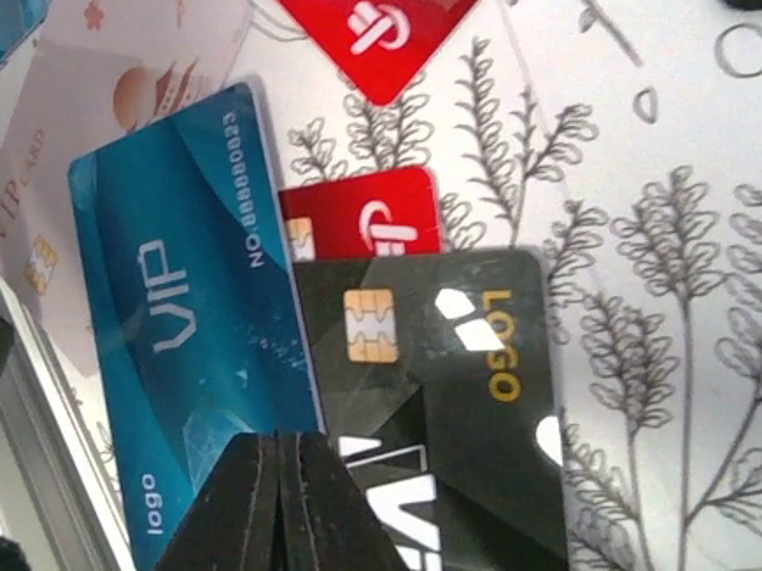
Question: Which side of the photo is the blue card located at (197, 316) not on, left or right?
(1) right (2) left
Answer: (1) right

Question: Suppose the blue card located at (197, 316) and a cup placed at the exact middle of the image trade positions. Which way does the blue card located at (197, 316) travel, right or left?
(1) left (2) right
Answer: (2) right

